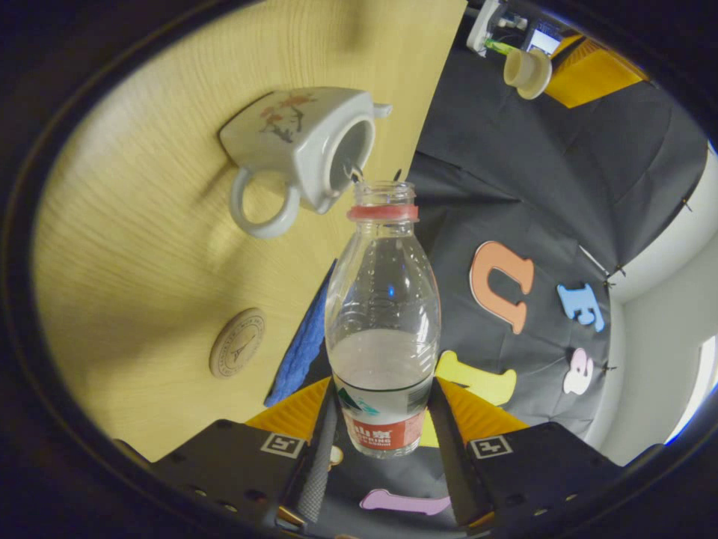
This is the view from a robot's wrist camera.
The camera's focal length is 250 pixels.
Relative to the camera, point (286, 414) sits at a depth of 0.088 meters.
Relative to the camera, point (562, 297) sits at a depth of 0.566 meters.
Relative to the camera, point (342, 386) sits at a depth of 0.107 meters.
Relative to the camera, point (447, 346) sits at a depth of 0.622 meters.
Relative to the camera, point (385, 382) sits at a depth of 0.097 meters.
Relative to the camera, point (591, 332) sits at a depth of 0.528 meters.
